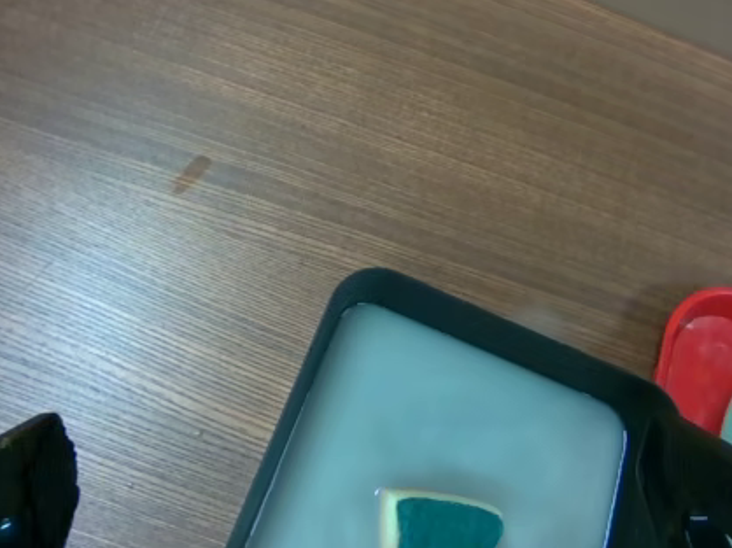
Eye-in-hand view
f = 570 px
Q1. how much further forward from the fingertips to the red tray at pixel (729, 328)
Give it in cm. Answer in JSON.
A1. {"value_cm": 21.6}

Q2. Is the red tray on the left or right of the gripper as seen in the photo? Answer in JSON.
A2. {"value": "right"}

